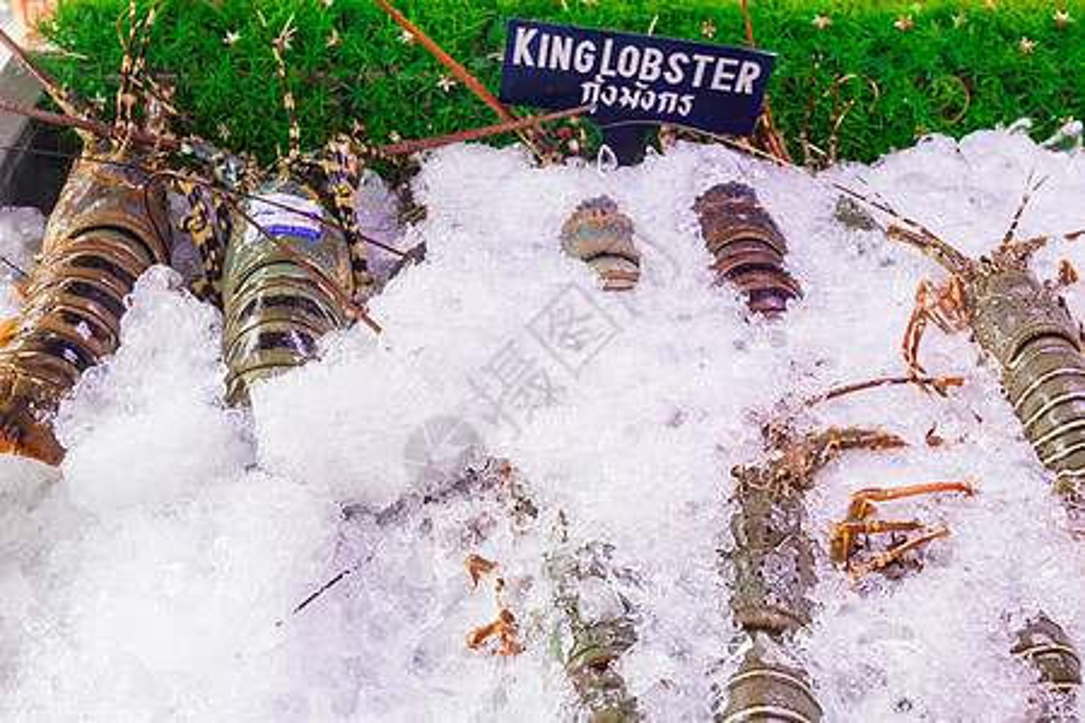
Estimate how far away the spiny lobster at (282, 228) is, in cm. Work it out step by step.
Opposite edges: (191, 137), (242, 407)
Real size ≈ 22.3 cm
Size in pixels = √((242 − 191)² + (407 − 137)²) = 275 px
Focal length ≈ 910 px
Depth = focal length × real size / size in pixels = 910 × 22.3 / 275 = 73.8 cm
